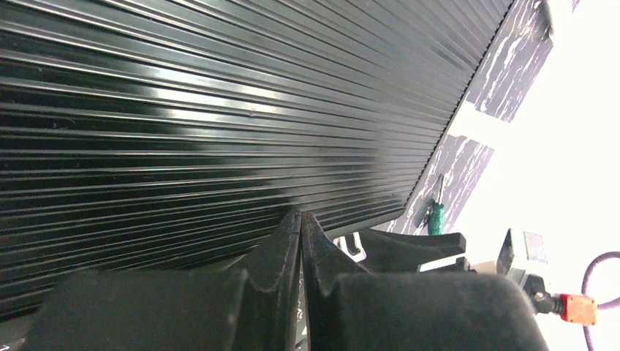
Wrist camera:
Operator: Pixel (x=370, y=102) is how far from the camera? No need to be exact.
Robot: roughly 15 cm
Operator: Find the distance between pixel (x=175, y=242) and the camera. No need to be exact.
Robot: roughly 11 cm
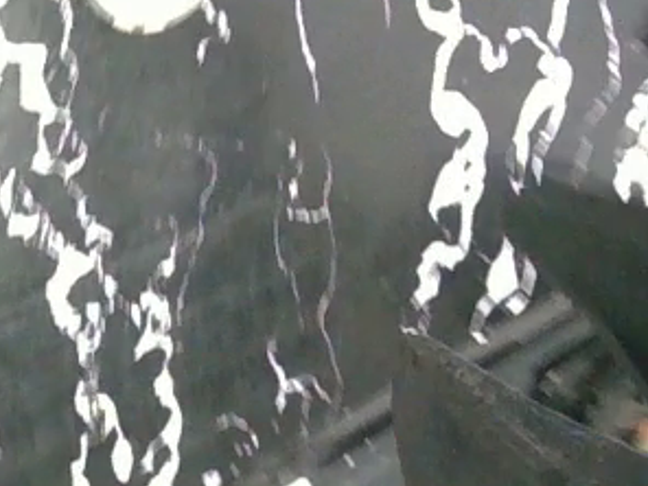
Operator: Pixel (x=336, y=338) is how far from the camera? No need to be exact.
Robot: roughly 32 cm
Operator: Find the distance between pixel (x=318, y=368) and the camera. No need to be exact.
Robot: roughly 33 cm
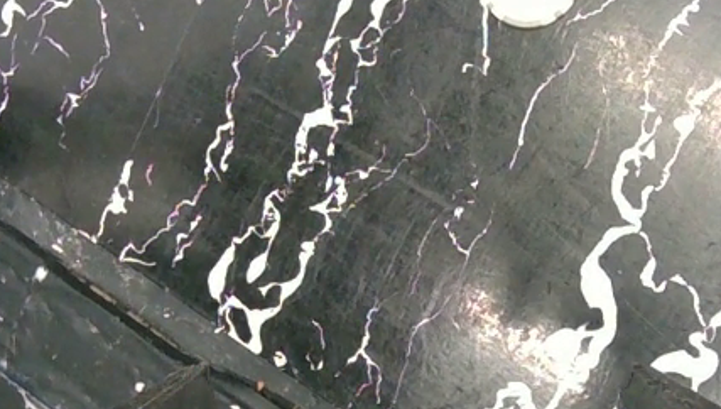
Operator: Pixel (x=292, y=207) is how far from the camera? No need to be exact.
Robot: roughly 33 cm
Operator: Find the distance between pixel (x=189, y=227) and the camera. No need to be exact.
Robot: roughly 35 cm
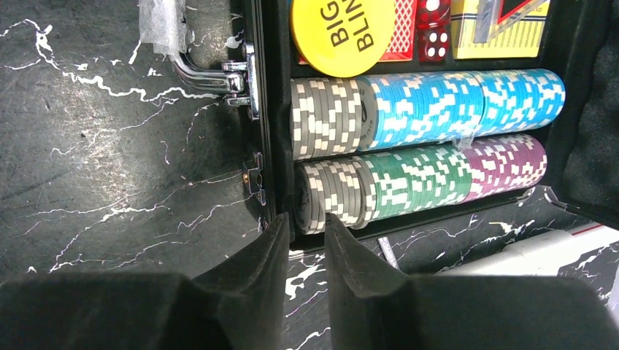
Operator: Pixel (x=31, y=80) is how far from the camera? No need to be exact.
Robot: roughly 14 cm
Operator: Find the distance between pixel (x=90, y=216) and the camera. No need to be exact.
Robot: roughly 17 cm
